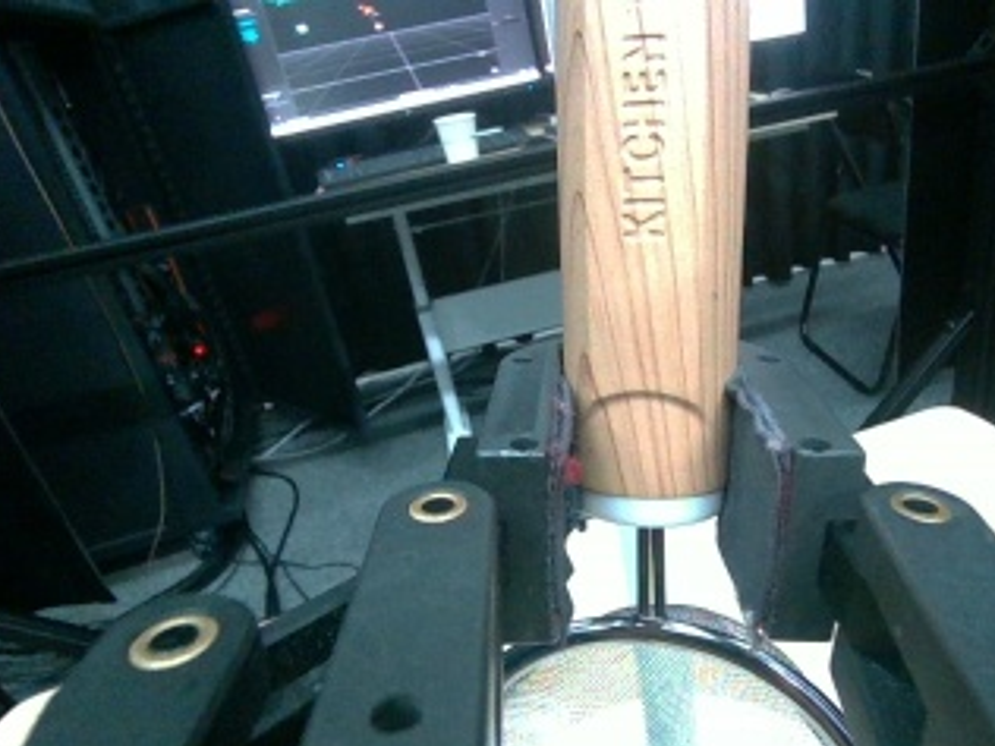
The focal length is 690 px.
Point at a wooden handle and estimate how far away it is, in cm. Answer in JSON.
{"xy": [653, 55], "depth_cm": 8.1}
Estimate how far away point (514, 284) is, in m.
1.715
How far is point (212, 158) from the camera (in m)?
1.625
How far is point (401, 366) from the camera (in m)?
2.206
